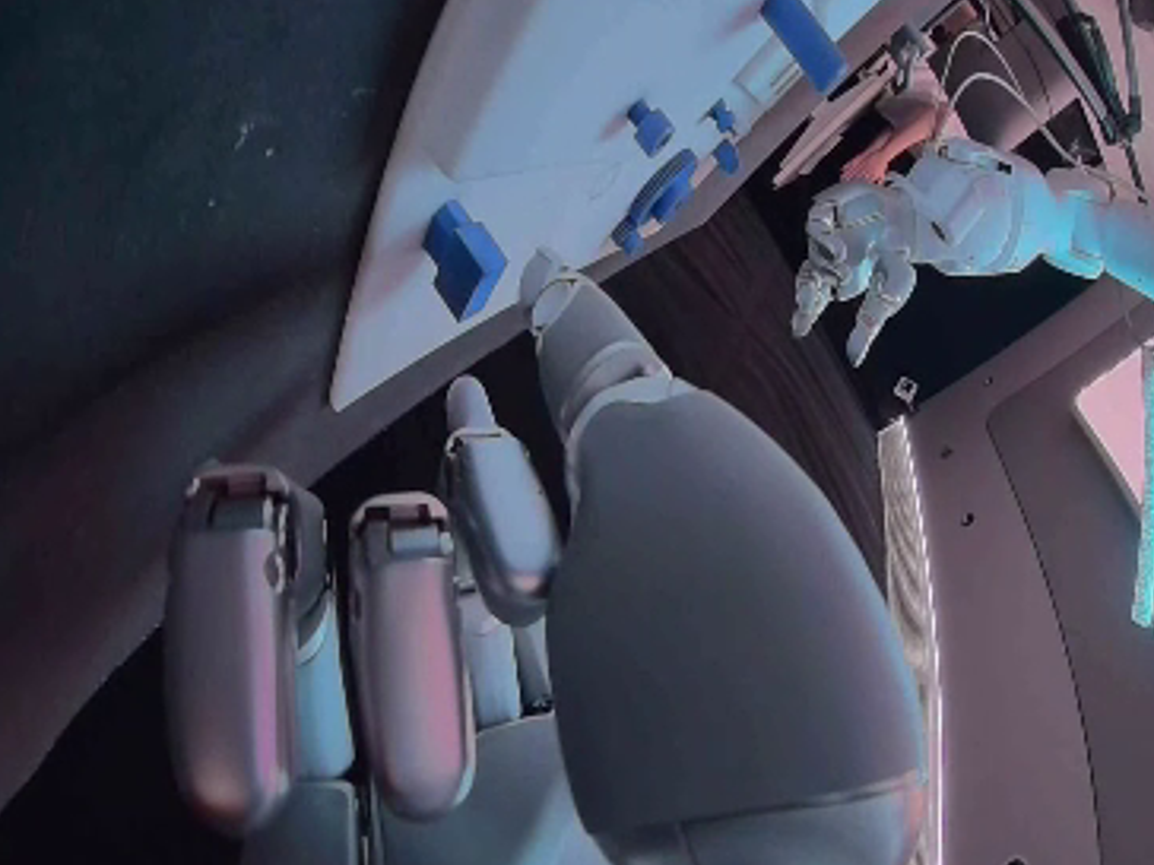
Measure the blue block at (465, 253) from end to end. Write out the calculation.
Actual span ~ 2.2 cm
Edge pixels: (436, 283), (487, 231)
Span in pixels = sqrt((487 - 436)**2 + (283 - 231)**2) = 73 px
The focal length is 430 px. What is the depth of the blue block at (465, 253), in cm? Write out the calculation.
Distance from the camera = focal length * actual span / span in pixels = 430 * 2.2 / 73 = 13.0 cm
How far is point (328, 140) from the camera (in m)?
0.078
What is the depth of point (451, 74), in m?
0.080
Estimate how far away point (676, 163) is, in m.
0.258
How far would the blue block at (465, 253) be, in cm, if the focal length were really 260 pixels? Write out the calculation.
Distance from the camera = focal length * actual span / span in pixels = 260 * 2.2 / 73 = 7.8 cm
